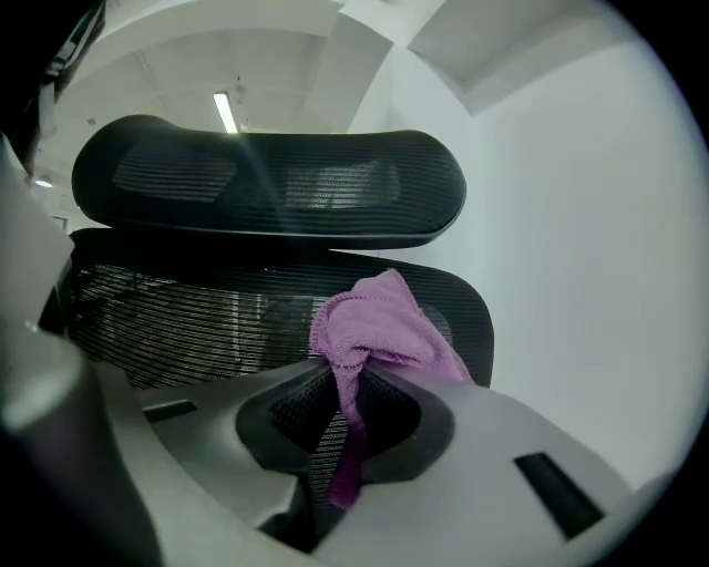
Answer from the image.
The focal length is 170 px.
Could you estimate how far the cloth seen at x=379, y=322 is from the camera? Roughly 10.1 cm.
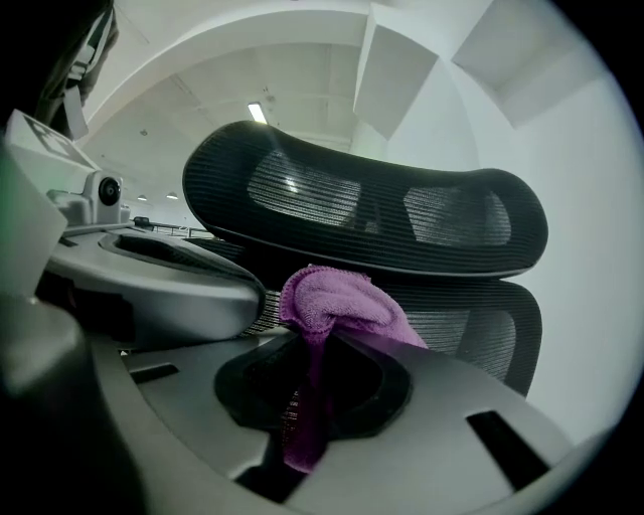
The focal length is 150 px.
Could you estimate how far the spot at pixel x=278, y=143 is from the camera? Roughly 10.4 cm.
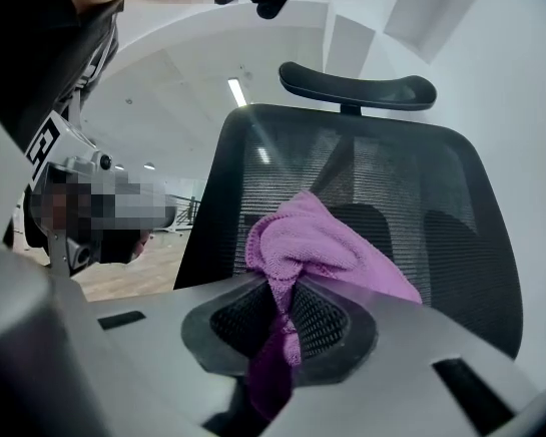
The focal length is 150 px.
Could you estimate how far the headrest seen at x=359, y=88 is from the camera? Roughly 21.2 cm.
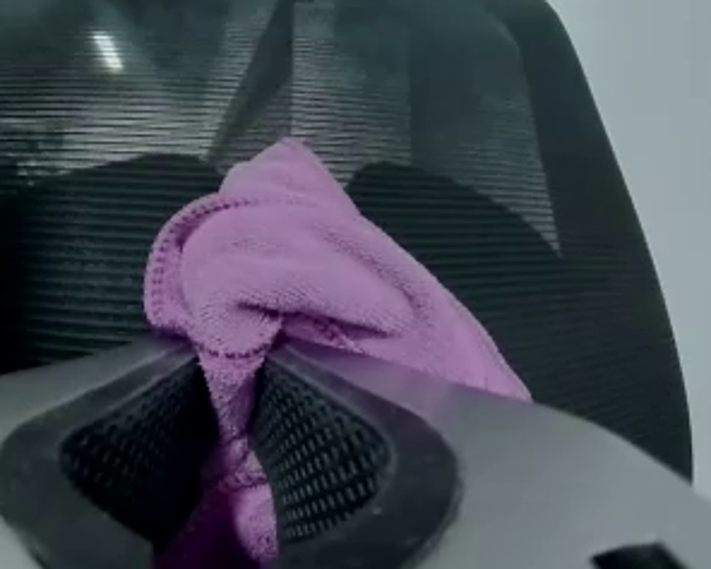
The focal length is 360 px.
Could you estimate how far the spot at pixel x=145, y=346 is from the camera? Roughly 8.8 cm.
